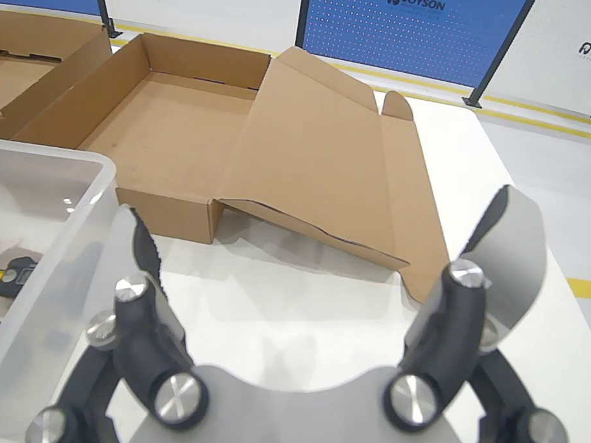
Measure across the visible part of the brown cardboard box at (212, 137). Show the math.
Actual size ≈ 47.9 cm
Endpoints: (58, 98), (431, 193)
Size in the image = sqrt((431 - 58)^2 + (193 - 98)^2) = 385 px
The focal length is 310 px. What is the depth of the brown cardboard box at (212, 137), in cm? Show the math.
Distance = focal length * actual size / size in the image = 310 * 47.9 / 385 = 38.6 cm
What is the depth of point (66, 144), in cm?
36.0
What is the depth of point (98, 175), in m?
0.233
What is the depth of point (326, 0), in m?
2.133
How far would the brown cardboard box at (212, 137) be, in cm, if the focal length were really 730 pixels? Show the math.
Distance = focal length * actual size / size in the image = 730 * 47.9 / 385 = 90.8 cm
